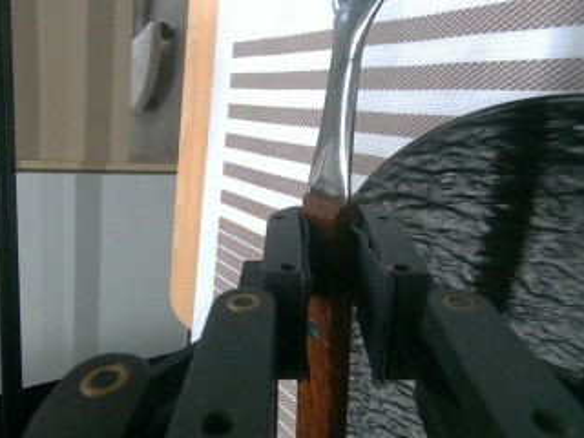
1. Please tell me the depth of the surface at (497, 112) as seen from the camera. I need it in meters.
Roughly 0.143 m.
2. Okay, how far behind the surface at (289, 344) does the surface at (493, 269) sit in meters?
0.080 m farther.
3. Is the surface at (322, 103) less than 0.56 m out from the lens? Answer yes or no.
yes
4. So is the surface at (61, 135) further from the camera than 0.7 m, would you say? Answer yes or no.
yes
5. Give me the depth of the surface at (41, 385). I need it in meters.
Depth: 1.006 m.
